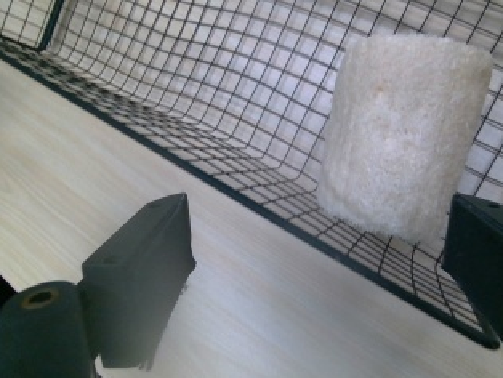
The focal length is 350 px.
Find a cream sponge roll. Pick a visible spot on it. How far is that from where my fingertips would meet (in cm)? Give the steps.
Where the fingertips would meet: pixel (313, 212), depth ≈ 11.2 cm
Cream sponge roll: pixel (402, 133), depth ≈ 13.5 cm
Forward = object depth - fingertip depth = 13.5 - 11.2 = 2.3 cm
Right of the fingertips ≈ 3.7 cm
Down from the fingertips ≈ -2.9 cm
Distance = √(forward² + right² + down²) = √(2.3² + 3.7² + (-2.9)²) = 5.2 cm
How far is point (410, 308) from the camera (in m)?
0.189
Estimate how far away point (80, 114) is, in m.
0.280
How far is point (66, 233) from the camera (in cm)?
28.2
